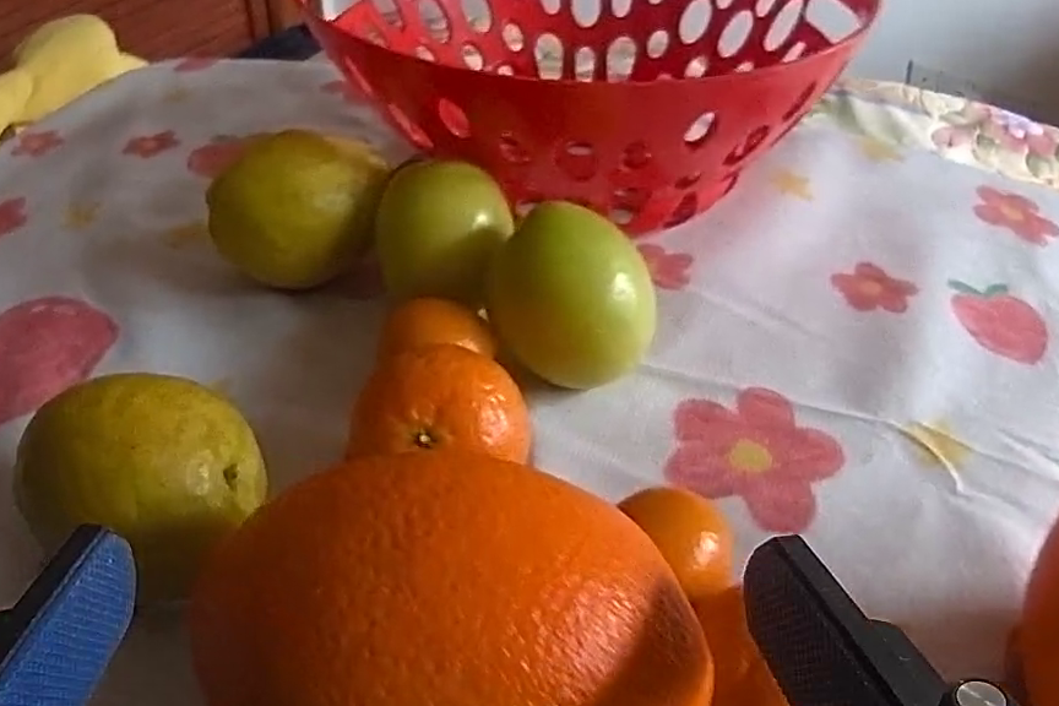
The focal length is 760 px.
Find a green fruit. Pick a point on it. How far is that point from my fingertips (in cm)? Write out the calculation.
Where the fingertips would meet: pixel (446, 524), depth ≈ 12.9 cm
Green fruit: pixel (292, 210), depth ≈ 25.2 cm
Forward = object depth − fingertip depth = 25.2 − 12.9 = 12.3 cm
Right of the fingertips ≈ -5.1 cm
Down from the fingertips ≈ -7.2 cm
Total distance = √(forward² + right² + down²) = √(12.3² + (-5.1)² + (-7.2)²) = 15.1 cm
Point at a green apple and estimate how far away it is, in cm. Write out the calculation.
Location: (571, 304)
Edge pixels: (500, 249), (647, 347)
Span in pixels = √((647 − 500)² + (347 − 249)²) = 177 px
Real span ≈ 5.2 cm
Distance from the camera = focal length × real span ÷ span in pixels = 760 × 5.2 ÷ 177 = 22.3 cm
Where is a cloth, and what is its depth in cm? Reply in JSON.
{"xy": [899, 348], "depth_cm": 23.7}
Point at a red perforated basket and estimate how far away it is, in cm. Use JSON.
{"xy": [646, 33], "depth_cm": 37.9}
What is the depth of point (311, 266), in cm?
26.3
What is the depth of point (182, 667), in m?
0.165
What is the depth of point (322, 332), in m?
0.265
